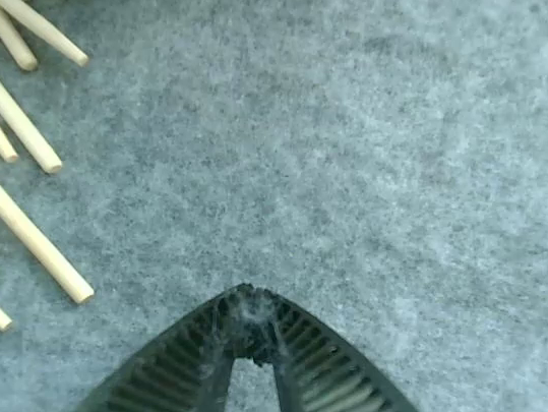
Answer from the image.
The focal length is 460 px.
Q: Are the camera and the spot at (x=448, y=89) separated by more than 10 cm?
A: yes
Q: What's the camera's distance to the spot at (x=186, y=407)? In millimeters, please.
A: 83 mm
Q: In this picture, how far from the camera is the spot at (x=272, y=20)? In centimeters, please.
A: 15.1 cm
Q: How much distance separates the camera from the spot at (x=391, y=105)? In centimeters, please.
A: 14.6 cm
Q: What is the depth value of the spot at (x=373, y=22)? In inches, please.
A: 5.9 in
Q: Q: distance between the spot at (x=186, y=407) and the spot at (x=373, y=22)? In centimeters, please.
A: 12.7 cm
